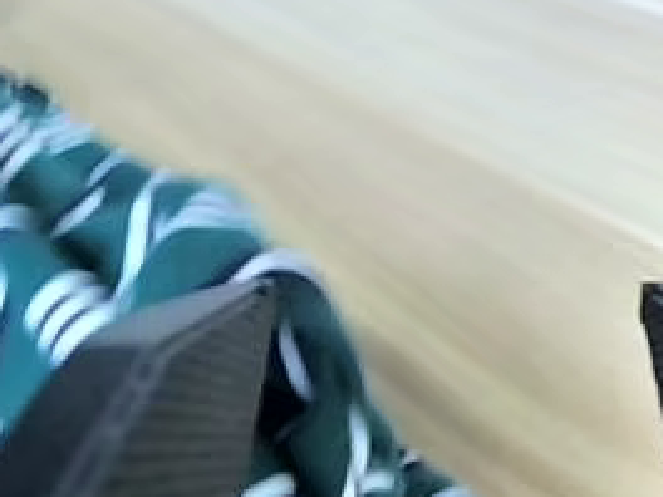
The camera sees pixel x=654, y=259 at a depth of 7.4 in.
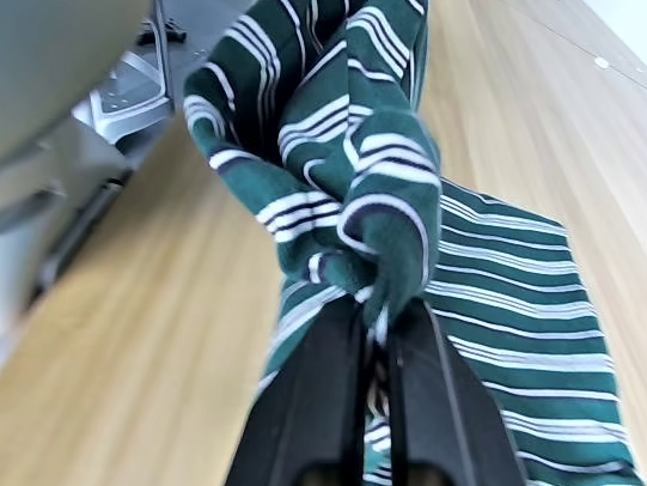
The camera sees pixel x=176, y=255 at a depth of 7.3 in.
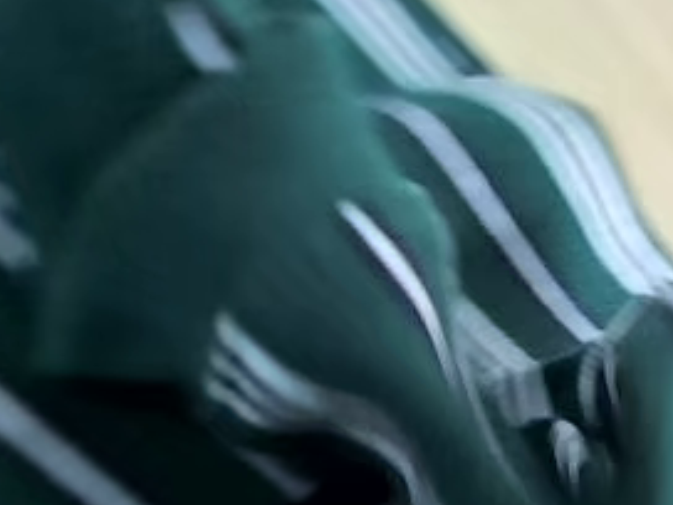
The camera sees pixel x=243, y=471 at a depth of 3.5 in.
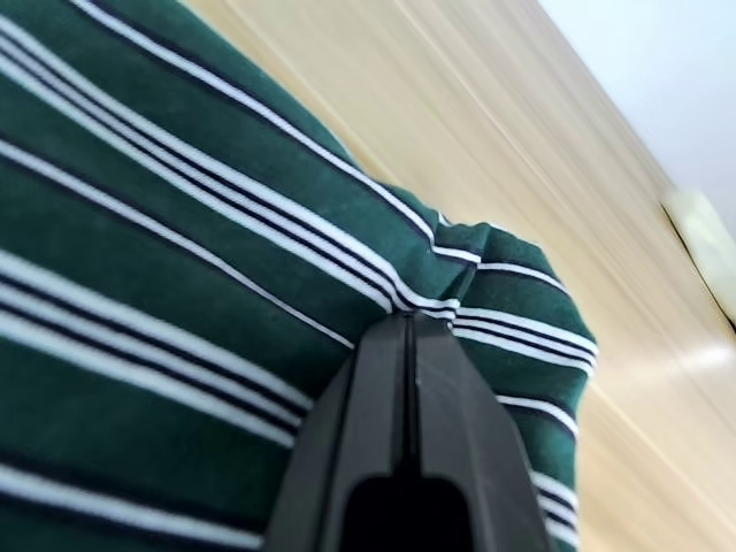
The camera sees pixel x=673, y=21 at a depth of 16.9 in.
